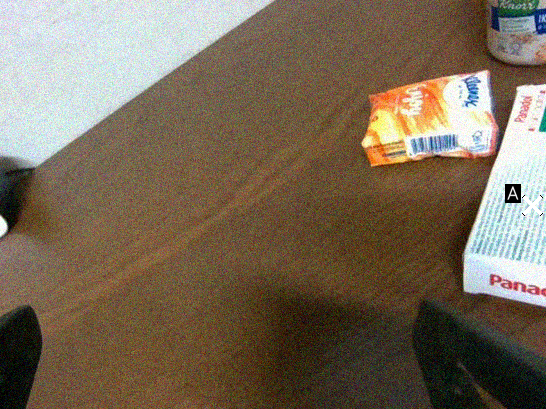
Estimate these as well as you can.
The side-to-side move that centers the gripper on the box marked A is 144mm to the right.
